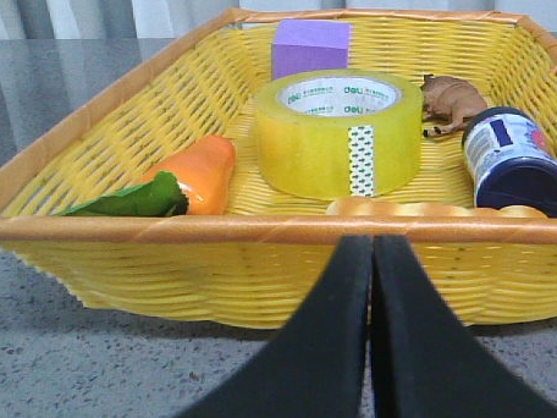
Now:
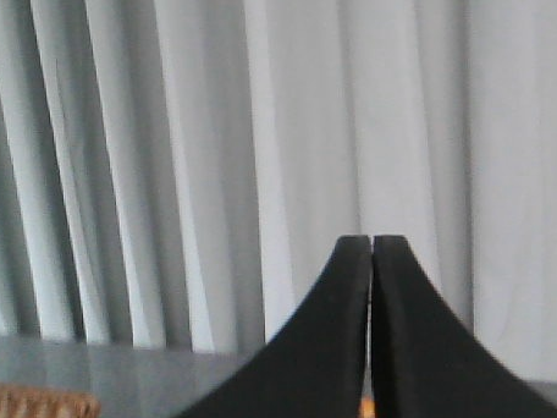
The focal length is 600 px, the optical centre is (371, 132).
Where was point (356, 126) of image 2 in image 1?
out of view
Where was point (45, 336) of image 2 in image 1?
out of view
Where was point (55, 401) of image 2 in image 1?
out of view
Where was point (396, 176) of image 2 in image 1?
out of view
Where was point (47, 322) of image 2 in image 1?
out of view
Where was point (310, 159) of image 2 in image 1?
out of view
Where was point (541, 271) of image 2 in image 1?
out of view
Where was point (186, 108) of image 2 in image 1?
out of view
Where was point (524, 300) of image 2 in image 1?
out of view
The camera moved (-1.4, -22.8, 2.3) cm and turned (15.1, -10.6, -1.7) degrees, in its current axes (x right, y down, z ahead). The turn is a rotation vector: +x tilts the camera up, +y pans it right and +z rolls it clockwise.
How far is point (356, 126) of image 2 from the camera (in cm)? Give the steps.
Same point in image 1: out of view, so can't triangulate
Depth by eye ≈ 72.8 cm
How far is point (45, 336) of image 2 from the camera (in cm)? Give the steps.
Same point in image 1: out of view, so can't triangulate
Depth by eye ≈ 87.1 cm
